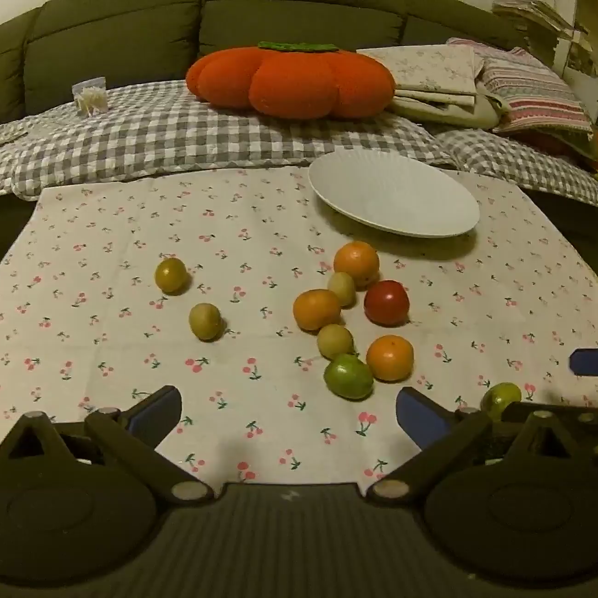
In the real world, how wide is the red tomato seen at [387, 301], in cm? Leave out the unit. 3.7
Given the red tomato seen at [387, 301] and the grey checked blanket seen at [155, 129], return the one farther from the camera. grey checked blanket
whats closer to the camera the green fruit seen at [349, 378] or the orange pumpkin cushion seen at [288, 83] green fruit
